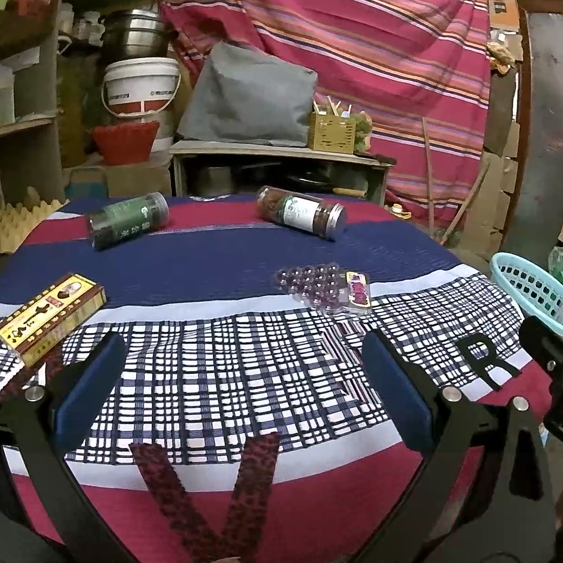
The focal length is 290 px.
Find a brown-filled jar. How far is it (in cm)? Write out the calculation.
Location: (292, 209)
Edge pixels: (296, 228), (305, 194)
Size in the image = √((305 − 296)² + (228 − 194)²) = 35 px
True size ≈ 5.5 cm
Depth = focal length × true size / size in the image = 290 × 5.5 / 35 = 45.6 cm
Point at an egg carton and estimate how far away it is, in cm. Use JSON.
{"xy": [14, 224], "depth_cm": 59.8}
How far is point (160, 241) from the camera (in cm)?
41.8
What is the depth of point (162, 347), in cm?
23.7
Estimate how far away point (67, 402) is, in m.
0.063
